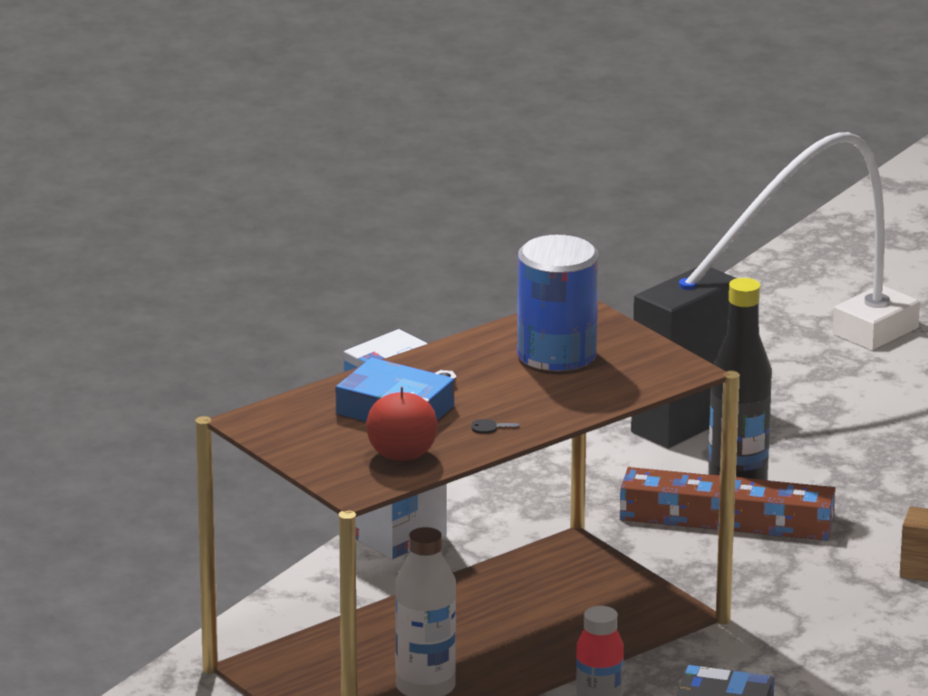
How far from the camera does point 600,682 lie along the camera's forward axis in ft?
12.824

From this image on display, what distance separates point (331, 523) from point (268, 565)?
14.0 centimetres

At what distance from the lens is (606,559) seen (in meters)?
4.195

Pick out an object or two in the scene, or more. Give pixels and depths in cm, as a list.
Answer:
- box (751, 503): 423.8 cm

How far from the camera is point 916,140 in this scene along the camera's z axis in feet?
23.112

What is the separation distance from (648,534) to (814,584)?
184mm

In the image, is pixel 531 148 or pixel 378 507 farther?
pixel 531 148

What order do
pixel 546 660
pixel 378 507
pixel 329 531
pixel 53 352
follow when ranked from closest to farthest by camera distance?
pixel 378 507
pixel 546 660
pixel 329 531
pixel 53 352

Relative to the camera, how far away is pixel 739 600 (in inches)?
162.87

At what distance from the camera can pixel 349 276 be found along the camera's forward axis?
658.3 cm

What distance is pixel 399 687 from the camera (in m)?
3.976

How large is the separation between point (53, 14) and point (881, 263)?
3171 mm

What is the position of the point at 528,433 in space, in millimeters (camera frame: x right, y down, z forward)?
(58, 77, 3880)

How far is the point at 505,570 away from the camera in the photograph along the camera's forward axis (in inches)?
164.39

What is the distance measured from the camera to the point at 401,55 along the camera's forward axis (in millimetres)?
7351

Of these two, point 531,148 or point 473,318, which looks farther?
point 531,148

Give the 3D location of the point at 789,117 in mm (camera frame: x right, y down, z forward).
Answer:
(537, -380, 7125)

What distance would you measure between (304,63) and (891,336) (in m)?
2.831
